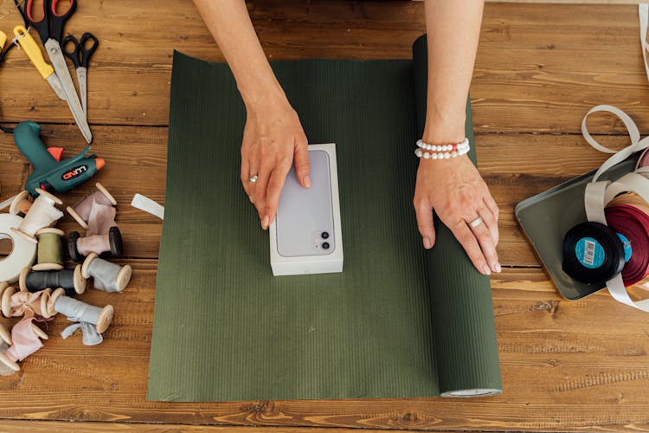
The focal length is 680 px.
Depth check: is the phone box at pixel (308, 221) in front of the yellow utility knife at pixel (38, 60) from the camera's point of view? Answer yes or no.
Yes
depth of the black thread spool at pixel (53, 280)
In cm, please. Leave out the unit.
92.4
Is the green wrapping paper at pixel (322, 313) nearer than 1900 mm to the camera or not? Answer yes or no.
Yes
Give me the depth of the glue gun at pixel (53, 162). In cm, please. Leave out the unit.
98.0
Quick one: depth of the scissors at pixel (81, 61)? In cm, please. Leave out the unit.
104.6
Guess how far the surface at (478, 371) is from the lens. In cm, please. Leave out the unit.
84.8
